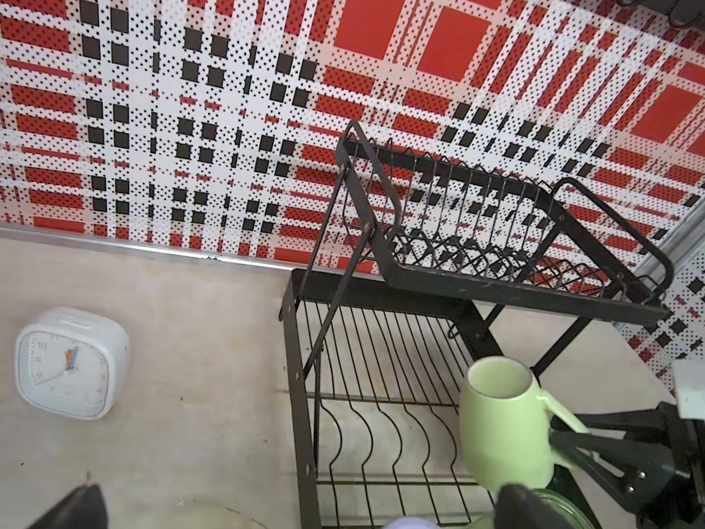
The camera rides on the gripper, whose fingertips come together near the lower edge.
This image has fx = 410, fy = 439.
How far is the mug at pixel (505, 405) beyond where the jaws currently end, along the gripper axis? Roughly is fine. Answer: 21 centimeters
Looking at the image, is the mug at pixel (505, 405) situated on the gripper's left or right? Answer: right
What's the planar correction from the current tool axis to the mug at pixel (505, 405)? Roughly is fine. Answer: right 18 centimeters, down 17 centimeters
